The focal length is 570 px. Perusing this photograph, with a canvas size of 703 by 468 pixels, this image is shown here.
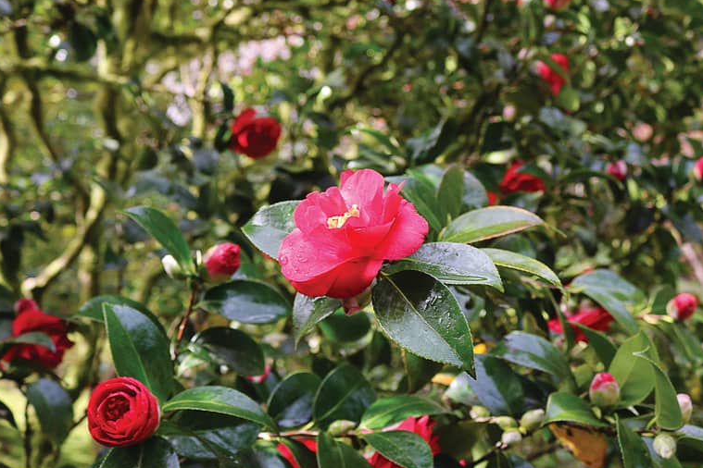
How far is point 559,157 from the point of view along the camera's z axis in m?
0.90

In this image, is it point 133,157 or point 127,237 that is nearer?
point 127,237

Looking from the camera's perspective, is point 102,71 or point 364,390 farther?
point 102,71

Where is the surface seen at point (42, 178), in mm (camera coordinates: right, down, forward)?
(-796, -142, 1468)

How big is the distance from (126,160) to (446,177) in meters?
1.10

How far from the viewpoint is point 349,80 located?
62.7 inches

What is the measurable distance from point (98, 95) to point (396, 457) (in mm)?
1372

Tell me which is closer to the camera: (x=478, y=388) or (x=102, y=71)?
(x=478, y=388)

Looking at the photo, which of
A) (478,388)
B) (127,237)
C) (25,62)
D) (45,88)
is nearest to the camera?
(478,388)

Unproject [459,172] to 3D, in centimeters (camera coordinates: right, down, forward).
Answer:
(12, -7, 61)

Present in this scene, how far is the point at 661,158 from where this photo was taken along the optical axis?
1487 mm

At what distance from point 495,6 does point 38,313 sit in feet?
3.89

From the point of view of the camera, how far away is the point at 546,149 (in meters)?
1.01

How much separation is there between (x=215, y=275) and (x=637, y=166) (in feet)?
2.87

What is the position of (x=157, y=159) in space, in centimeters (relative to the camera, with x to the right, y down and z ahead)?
(-39, -15, 114)

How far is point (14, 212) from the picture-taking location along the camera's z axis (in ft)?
4.16

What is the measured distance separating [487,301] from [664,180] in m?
0.67

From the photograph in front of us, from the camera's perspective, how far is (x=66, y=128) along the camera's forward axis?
281 cm

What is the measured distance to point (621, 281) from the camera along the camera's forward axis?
2.38 ft

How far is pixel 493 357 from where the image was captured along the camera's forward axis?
0.62m

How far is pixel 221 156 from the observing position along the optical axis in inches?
41.4

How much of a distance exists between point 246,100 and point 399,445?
5.89 feet

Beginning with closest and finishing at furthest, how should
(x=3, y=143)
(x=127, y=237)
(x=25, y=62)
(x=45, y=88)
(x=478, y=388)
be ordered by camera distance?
(x=478, y=388)
(x=127, y=237)
(x=25, y=62)
(x=3, y=143)
(x=45, y=88)
